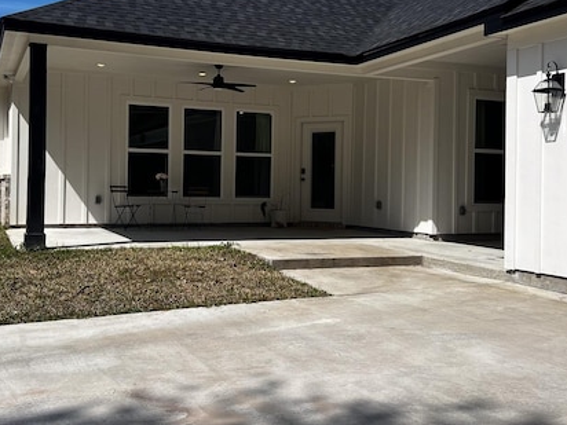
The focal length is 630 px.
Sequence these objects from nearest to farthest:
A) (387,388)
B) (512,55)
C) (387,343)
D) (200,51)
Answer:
(387,388), (387,343), (512,55), (200,51)

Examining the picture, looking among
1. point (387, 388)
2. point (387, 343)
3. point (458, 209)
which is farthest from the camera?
point (458, 209)

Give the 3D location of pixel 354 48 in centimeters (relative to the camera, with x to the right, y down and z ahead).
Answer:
(105, -246, 943)

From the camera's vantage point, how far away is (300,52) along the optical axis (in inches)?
349

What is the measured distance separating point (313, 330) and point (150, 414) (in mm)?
1962

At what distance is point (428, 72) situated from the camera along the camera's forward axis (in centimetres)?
1007

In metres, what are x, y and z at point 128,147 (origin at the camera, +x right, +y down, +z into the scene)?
(-2.82, -1.18, 11.26)

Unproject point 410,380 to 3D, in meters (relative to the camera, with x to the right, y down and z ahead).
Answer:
(0.73, 0.97, 3.76)

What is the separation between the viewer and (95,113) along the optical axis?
1089 centimetres

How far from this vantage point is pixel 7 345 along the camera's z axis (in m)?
4.27

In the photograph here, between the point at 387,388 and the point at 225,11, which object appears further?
the point at 225,11

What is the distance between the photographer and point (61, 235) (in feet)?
31.0

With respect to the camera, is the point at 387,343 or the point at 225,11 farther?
the point at 225,11

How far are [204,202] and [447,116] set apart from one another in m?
4.71

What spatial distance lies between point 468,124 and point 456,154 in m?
0.55

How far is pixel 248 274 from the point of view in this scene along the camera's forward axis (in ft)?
22.4

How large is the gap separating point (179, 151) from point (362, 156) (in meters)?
3.40

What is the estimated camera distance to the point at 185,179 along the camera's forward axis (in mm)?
11859

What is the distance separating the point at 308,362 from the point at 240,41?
18.2 ft

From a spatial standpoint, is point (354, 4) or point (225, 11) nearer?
point (225, 11)

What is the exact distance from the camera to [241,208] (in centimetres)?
1239

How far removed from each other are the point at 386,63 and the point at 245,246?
3.48 metres

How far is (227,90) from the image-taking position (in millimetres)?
11833
